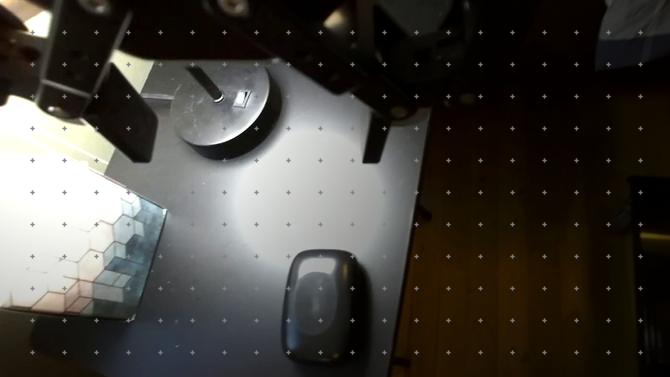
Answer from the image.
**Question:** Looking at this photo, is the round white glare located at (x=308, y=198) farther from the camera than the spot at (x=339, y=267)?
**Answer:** Yes

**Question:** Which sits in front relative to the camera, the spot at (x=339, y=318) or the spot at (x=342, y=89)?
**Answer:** The spot at (x=342, y=89)

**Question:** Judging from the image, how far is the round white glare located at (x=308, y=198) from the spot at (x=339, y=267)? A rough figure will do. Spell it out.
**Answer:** Nine centimetres

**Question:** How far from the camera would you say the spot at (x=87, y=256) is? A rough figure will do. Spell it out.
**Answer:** Thirty-two centimetres

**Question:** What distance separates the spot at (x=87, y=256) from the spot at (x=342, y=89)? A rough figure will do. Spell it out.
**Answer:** Thirty-one centimetres

